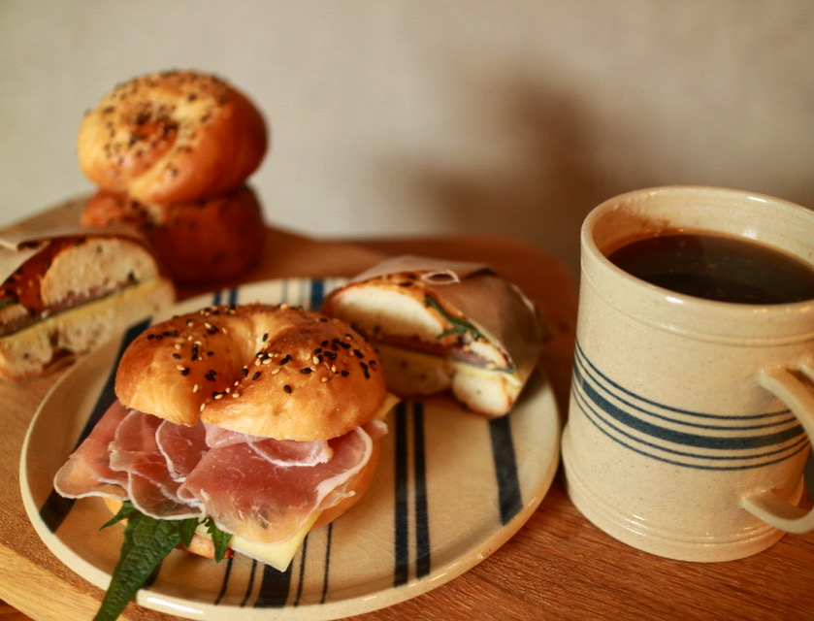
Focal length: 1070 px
Question: Depth estimate for the bagel at pixel column 238, row 428, please. Report lengths in mm.
Answer: The bagel at pixel column 238, row 428 sits 356 millimeters from the camera.

Question: I'm wondering whether the bagel at pixel column 238, row 428 is less wide than 50 millimeters. (yes/no)
Answer: no

